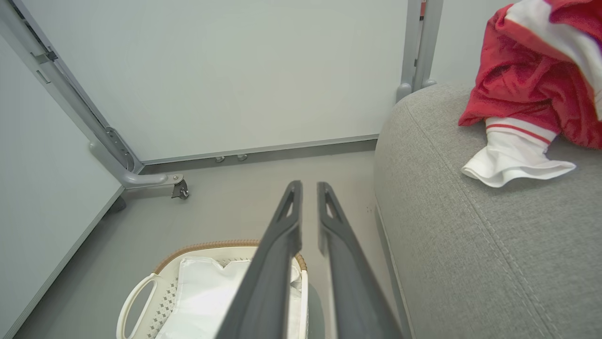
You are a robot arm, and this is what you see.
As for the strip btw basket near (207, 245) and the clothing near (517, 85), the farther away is the strip btw basket.
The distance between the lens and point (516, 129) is 22 cm.
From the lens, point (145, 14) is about 55 cm away.
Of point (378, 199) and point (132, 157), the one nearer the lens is point (378, 199).
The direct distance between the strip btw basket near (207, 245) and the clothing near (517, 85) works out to 51 cm.
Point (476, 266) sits 20 cm from the camera.
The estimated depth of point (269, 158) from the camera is 87 cm.
